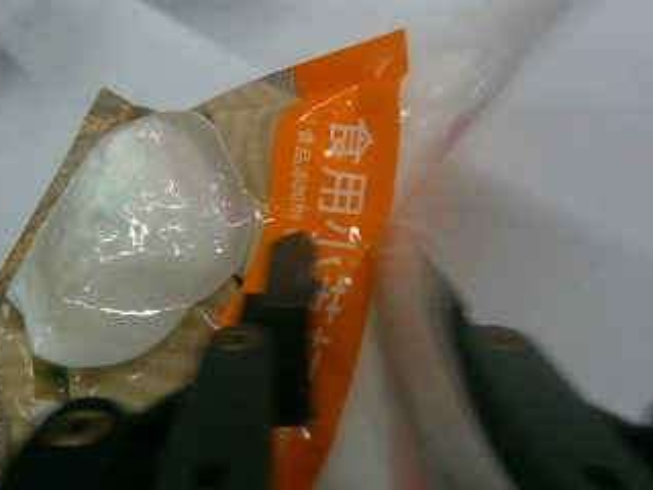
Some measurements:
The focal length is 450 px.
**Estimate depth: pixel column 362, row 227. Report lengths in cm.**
10.5 cm

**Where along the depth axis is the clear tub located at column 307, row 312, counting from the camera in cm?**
No clear tub visible

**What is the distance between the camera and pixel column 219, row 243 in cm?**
11.3 cm

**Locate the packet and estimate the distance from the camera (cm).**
column 178, row 235, 11.3 cm

